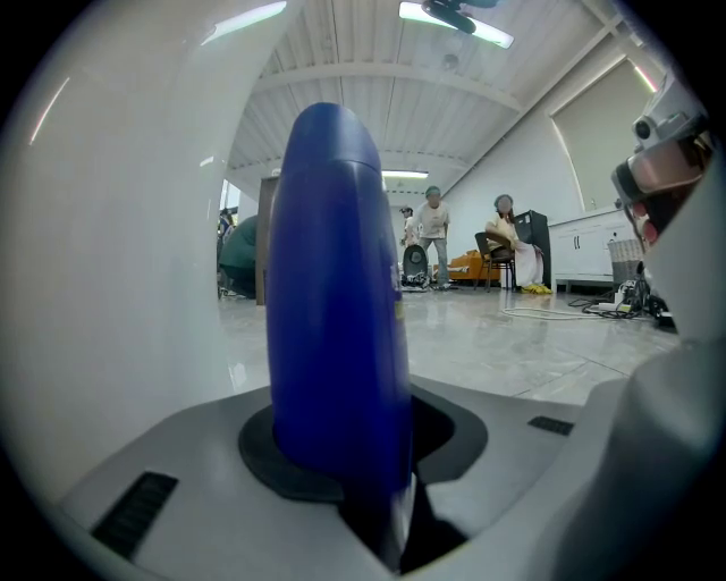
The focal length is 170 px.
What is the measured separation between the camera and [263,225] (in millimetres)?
852

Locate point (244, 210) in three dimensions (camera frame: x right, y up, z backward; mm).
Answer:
(-3567, 2397, -4282)

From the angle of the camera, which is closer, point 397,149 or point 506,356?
point 506,356

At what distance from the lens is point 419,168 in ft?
11.191

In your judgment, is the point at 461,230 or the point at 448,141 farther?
the point at 461,230

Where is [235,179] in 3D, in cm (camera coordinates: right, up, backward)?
(-313.4, 271.1, -319.4)

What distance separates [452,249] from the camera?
4.369 meters

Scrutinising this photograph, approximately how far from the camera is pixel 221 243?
265.4 centimetres

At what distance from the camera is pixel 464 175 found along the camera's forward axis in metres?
3.319

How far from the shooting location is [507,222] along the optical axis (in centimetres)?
148.9

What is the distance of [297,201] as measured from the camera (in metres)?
0.072

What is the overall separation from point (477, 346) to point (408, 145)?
4.003 meters

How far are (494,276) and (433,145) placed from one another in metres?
2.828

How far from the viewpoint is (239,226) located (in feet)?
3.664

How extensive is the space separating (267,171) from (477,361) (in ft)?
16.410

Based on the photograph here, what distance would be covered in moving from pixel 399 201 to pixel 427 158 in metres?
1.666

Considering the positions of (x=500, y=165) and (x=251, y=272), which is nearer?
(x=251, y=272)
